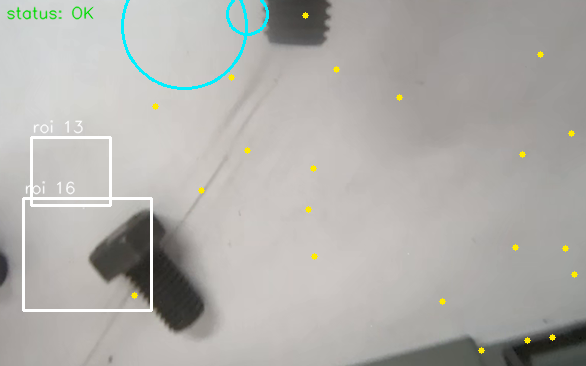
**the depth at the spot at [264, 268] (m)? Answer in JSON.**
{"result_m": 0.159}

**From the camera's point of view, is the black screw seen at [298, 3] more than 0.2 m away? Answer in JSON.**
{"result": false}

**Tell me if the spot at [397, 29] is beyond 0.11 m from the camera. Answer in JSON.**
{"result": true}

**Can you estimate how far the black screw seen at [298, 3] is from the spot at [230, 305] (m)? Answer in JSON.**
{"result_m": 0.095}

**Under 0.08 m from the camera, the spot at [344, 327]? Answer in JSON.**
{"result": false}

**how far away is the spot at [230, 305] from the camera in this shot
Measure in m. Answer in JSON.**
{"result_m": 0.162}

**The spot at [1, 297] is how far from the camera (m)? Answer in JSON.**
{"result_m": 0.173}

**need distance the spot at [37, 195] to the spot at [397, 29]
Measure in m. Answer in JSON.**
{"result_m": 0.120}

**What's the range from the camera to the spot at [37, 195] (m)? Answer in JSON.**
{"result_m": 0.166}

